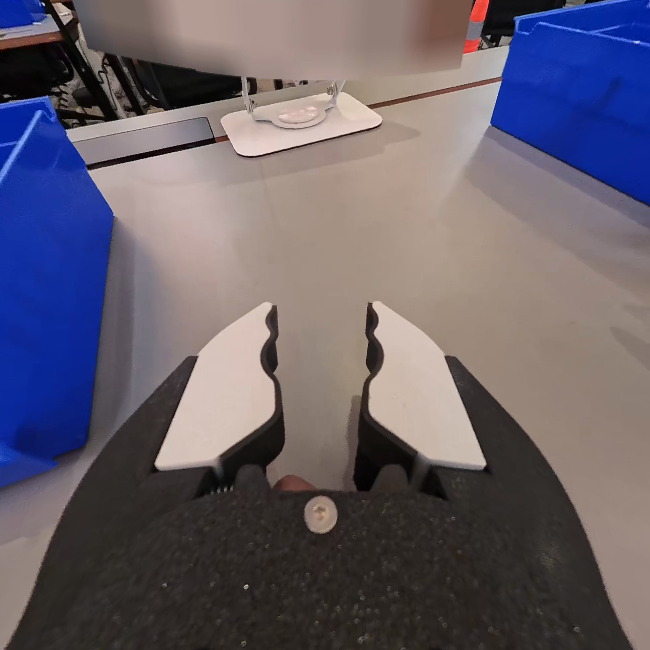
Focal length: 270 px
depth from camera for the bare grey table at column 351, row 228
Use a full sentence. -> Seen from the camera, the bare grey table at column 351, row 228 lies at a depth of 0.274 m.
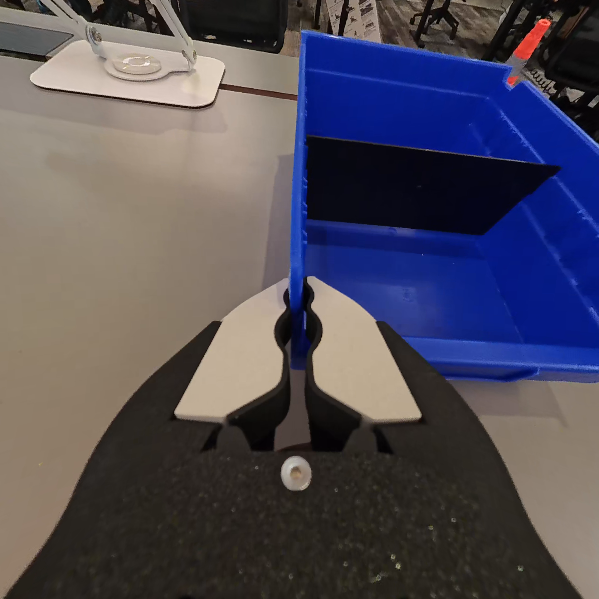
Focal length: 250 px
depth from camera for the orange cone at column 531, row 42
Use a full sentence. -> Seen from the camera, the orange cone at column 531, row 42 lies at a depth of 1.062 m.
